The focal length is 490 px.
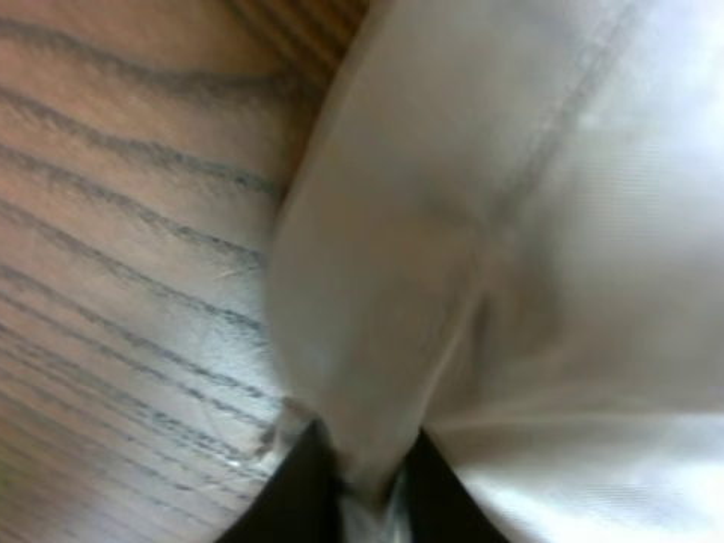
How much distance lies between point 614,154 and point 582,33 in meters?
0.018

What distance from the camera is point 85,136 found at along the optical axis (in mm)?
79

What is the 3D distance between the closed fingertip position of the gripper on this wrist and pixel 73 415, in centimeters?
6.0

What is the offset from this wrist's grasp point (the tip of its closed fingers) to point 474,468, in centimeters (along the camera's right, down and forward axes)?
(2.1, 0.5, 0.2)

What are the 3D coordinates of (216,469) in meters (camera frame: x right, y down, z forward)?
(-0.031, 0.042, 0.103)

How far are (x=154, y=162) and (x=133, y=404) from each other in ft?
0.162

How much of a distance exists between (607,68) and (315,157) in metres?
0.044

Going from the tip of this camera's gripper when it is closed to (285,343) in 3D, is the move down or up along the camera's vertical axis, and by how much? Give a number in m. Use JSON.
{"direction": "up", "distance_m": 0.021}

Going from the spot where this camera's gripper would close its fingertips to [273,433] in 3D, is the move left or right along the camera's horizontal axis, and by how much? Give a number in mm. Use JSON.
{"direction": "left", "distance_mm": 19}

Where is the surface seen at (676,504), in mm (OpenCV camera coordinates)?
(64, 48, 98)

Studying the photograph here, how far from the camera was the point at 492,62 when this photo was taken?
69 mm

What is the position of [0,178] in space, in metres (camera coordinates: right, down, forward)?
(-0.061, -0.016, 0.083)

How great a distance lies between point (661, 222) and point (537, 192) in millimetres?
20

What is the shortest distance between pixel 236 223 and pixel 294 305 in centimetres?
1.7

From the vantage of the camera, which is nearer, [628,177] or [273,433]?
[628,177]

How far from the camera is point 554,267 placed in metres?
0.079

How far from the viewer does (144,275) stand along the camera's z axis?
0.287 feet

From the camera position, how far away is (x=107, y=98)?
0.252 feet

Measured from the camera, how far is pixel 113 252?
8.6 cm

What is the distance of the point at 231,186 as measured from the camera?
0.080 metres

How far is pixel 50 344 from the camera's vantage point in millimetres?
94

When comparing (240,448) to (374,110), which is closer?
(374,110)

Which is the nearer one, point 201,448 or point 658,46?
point 658,46

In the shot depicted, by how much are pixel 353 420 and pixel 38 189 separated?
6.8 centimetres

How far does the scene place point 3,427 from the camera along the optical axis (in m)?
0.103
